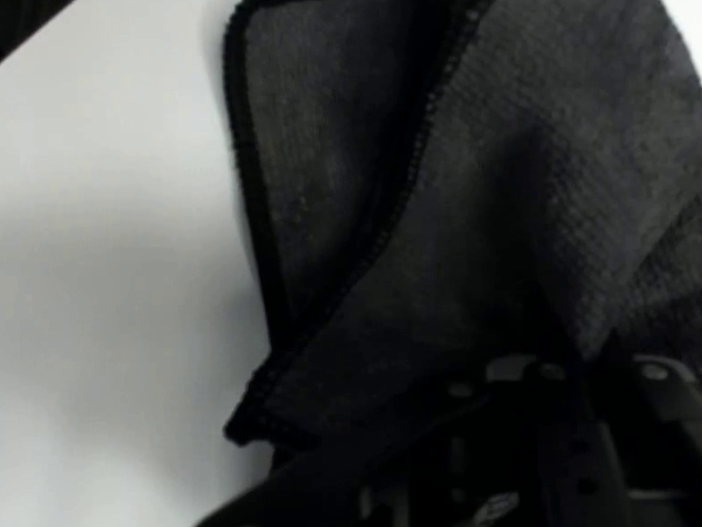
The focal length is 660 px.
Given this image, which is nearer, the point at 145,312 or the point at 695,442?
the point at 695,442

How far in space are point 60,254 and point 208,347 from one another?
0.045 meters

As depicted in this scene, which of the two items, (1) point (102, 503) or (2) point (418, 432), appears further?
(1) point (102, 503)

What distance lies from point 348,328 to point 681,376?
0.252ft

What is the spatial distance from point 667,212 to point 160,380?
0.137 metres

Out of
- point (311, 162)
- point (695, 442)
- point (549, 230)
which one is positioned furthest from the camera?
point (311, 162)

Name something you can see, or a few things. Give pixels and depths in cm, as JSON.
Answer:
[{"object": "black cloth", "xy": [437, 261], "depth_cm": 15.5}]

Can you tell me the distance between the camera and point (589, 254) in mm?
126

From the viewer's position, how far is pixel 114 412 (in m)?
0.187

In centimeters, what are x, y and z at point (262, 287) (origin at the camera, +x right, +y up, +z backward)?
(-2.3, -0.6, -18.0)

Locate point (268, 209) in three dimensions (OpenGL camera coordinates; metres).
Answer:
(-0.021, 0.014, -0.176)

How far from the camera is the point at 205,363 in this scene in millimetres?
189

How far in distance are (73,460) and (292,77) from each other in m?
0.117

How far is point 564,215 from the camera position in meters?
0.128

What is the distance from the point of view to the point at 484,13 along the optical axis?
13.4 centimetres

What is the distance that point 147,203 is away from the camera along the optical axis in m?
0.190

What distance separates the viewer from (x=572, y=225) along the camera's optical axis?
12.7 cm

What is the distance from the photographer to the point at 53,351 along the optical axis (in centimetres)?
18.7
